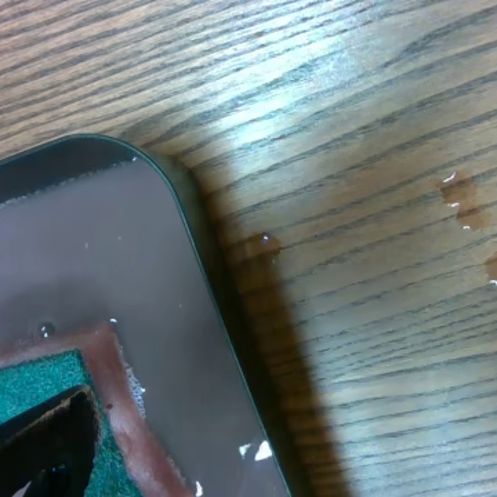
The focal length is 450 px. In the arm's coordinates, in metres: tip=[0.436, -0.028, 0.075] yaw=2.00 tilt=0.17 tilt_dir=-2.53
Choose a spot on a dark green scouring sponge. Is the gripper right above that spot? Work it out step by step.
Dark green scouring sponge: at (0, 394)
Spot straight below the gripper: (318, 284)
Gap right in the picture ~ -0.116 m
Gap up in the picture ~ -0.037 m
Picture right, in the arm's axes = (cos(yaw), sin(yaw)) = (cos(2.00), sin(2.00)) = (-0.416, 0.909)
Picture up, in the arm's axes = (-sin(yaw), cos(yaw)) = (-0.909, -0.416)
Move = gap right * picture right + gap up * picture up = -0.116 * (-0.416, 0.909) + (-0.037) * (-0.909, -0.416) = (0.082, -0.090) m
Target = tip + move = (0.436, -0.028) + (0.082, -0.090) = (0.518, -0.118) m
Distance to move = sqrt(0.082**2 + (-0.090)**2) = 0.122 m
Lined up (within 0.02 m)? 0.122 >= 0.02, so no
